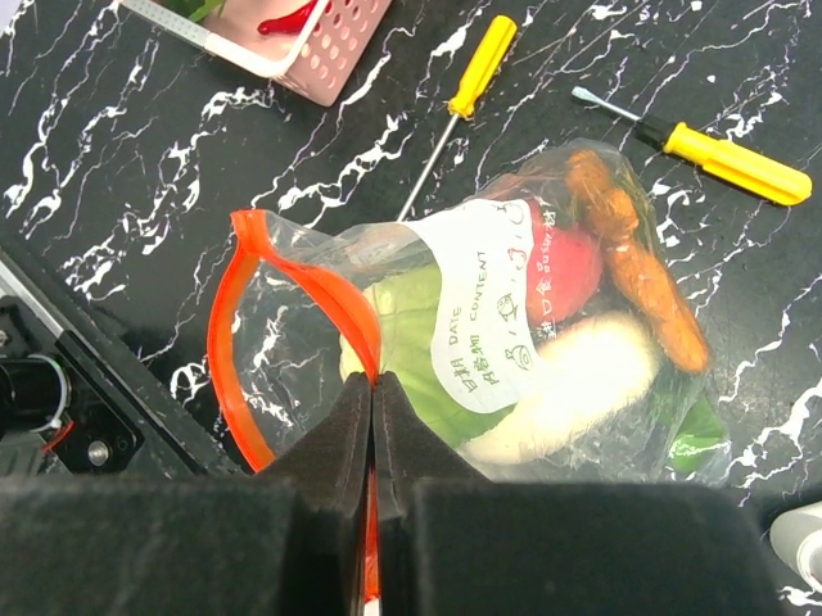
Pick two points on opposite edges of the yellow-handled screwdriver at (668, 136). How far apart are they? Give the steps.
Physical size ≈ 14.8 cm
Edge pixels: (573, 95), (808, 196)
Size in the image = √((808 − 573)² + (196 − 95)²) = 256 px
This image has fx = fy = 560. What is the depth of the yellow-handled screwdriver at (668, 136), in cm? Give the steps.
Distance = focal length × physical size / size in the image = 560 × 14.8 / 256 = 32.4 cm
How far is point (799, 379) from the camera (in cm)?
32.2
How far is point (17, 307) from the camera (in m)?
0.497
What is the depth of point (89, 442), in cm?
46.6
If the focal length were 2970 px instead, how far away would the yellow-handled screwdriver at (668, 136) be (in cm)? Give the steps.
Distance = focal length × physical size / size in the image = 2970 × 14.8 / 256 = 171.7 cm
